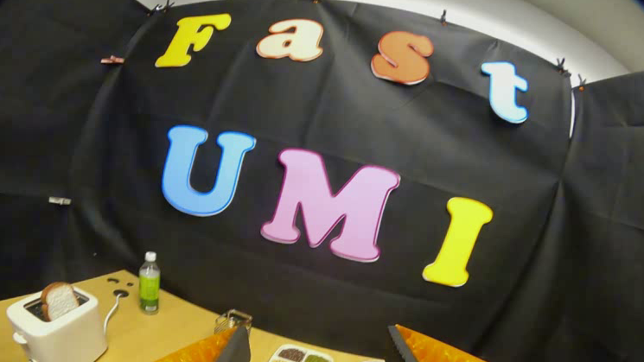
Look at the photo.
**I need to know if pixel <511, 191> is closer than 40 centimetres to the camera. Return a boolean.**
false

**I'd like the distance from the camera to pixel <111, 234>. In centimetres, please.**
89.7 centimetres

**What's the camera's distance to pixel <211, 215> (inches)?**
33.0 inches

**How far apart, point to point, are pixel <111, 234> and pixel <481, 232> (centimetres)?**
134.1 centimetres

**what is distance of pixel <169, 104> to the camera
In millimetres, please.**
907 millimetres

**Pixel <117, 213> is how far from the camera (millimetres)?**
897 millimetres

